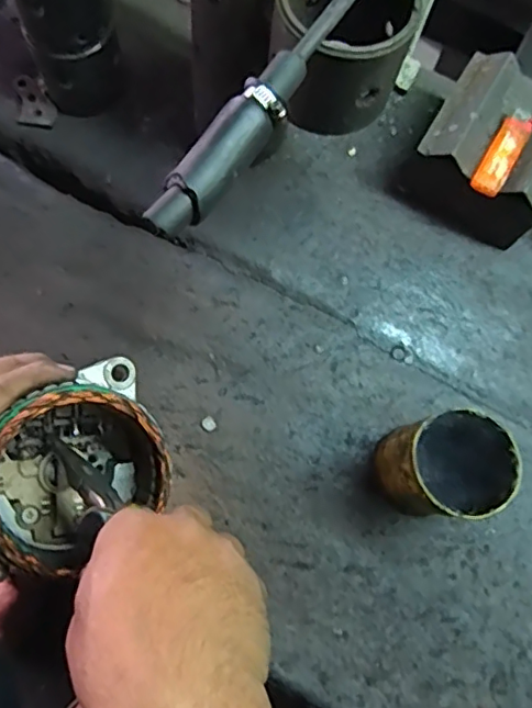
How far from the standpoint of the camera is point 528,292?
1.896 feet

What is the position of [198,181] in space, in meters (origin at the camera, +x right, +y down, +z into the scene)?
(-0.036, -0.091, 0.322)

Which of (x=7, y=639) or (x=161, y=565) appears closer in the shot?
(x=161, y=565)

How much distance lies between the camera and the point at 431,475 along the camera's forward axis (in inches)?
17.52

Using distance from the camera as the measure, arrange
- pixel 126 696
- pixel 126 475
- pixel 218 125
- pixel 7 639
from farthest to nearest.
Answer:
pixel 7 639 → pixel 126 475 → pixel 218 125 → pixel 126 696

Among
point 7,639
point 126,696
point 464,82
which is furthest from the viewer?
point 7,639

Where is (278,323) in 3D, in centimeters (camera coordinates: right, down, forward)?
(1.1, -2.8, 55.9)

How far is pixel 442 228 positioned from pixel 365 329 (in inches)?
5.03

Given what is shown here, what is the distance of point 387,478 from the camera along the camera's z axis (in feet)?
1.564

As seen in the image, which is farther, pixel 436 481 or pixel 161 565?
pixel 436 481

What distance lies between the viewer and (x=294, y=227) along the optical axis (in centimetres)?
57.8

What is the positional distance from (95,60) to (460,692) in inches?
23.80

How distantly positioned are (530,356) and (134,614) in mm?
431

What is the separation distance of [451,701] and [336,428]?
227 mm

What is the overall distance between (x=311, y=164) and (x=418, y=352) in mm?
209

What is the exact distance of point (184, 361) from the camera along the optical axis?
1.807 feet

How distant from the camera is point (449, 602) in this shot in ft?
1.661

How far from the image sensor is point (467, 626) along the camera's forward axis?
0.501m

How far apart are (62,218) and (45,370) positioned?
8.46 inches

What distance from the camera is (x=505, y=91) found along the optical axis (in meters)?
0.533

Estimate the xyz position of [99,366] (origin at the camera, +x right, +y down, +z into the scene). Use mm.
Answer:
(-139, 10, 509)

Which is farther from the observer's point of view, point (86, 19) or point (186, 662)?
point (86, 19)

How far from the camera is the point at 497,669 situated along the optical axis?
0.490m
